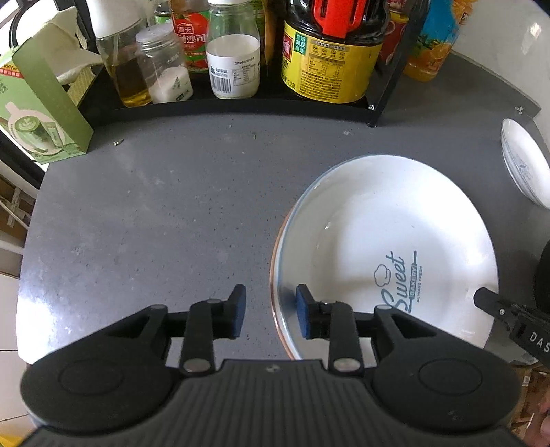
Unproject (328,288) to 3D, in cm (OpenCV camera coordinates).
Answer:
(4.1, 4.3, 18.0)

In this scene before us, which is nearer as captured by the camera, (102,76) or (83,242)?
(83,242)

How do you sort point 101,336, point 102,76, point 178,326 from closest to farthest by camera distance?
point 101,336 → point 178,326 → point 102,76

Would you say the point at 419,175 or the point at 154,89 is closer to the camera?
the point at 419,175

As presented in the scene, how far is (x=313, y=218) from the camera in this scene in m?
0.18

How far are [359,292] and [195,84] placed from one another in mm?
280

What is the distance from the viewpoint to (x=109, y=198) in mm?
219

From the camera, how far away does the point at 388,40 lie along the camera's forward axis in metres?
0.26

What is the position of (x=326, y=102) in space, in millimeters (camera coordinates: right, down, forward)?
(56, -128, 235)

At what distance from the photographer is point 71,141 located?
0.21 meters

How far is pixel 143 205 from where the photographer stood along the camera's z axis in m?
0.22

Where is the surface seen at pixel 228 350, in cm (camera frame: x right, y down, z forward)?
(-3.3, 9.4, 18.2)

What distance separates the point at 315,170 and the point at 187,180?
121 mm

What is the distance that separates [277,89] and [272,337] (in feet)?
0.82

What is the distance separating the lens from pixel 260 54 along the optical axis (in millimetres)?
224

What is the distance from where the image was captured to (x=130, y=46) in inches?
6.82

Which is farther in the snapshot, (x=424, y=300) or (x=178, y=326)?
(x=424, y=300)

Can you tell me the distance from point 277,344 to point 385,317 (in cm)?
12.2

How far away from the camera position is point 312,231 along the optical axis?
0.597 feet

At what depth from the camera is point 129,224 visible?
0.692ft

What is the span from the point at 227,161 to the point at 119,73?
16.0 cm

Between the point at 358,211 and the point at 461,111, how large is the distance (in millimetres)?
310

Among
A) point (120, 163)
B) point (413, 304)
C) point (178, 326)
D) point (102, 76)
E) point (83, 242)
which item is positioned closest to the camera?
point (178, 326)
